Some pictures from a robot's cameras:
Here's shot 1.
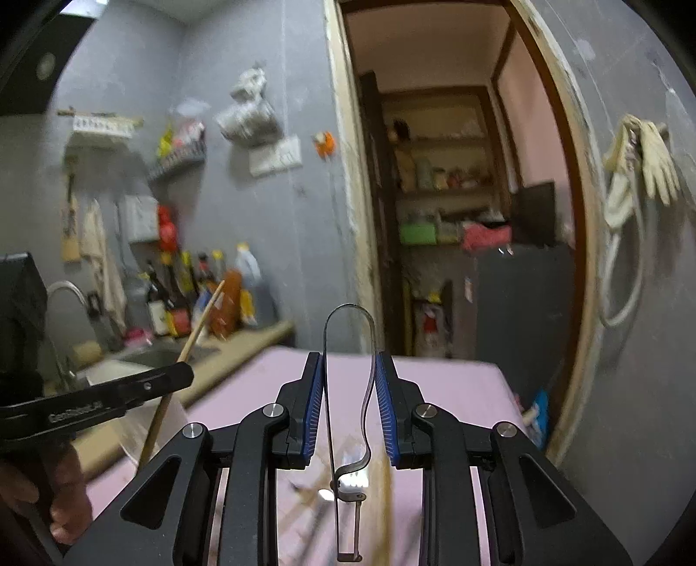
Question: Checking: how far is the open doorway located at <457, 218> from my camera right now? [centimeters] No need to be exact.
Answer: Around 172 cm

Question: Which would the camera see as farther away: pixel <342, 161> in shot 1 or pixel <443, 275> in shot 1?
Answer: Pixel <443, 275> in shot 1

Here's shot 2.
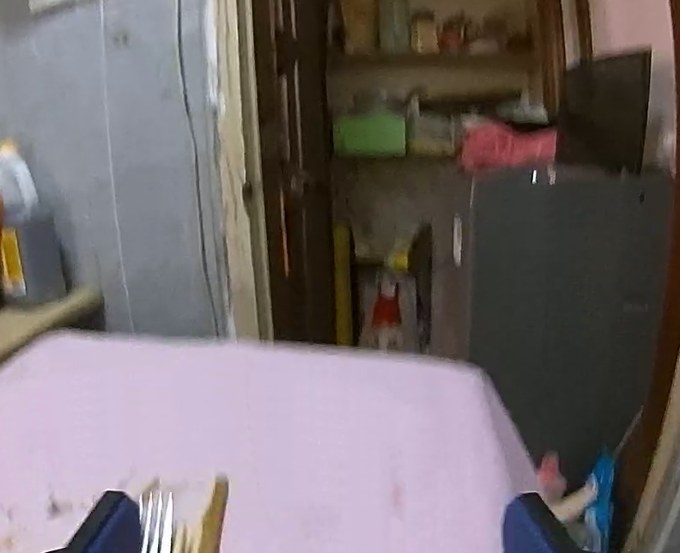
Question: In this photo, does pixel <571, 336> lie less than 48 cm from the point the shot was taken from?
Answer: No

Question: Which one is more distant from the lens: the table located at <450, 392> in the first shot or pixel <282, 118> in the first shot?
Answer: Pixel <282, 118> in the first shot

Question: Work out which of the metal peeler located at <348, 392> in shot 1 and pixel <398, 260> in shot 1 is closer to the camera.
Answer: The metal peeler located at <348, 392> in shot 1

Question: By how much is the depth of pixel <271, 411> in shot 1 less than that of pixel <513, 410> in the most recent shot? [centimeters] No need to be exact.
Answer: 104 cm

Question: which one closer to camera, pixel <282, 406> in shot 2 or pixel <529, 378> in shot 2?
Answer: Pixel <282, 406> in shot 2

